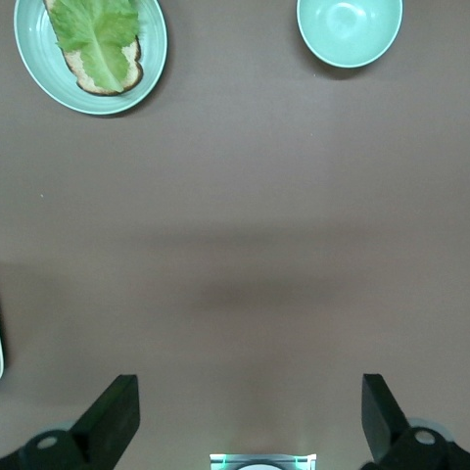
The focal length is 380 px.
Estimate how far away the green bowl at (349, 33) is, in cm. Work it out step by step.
True size ~ 12.3 cm
Edge pixels: (302, 33), (397, 33)
Apparent size = 397 - 302 = 95 px
Depth = focal length * true size / apparent size = 380 * 12.3 / 95 = 49.2 cm
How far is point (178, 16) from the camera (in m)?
0.521
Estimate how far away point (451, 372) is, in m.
0.660
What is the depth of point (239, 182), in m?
0.576
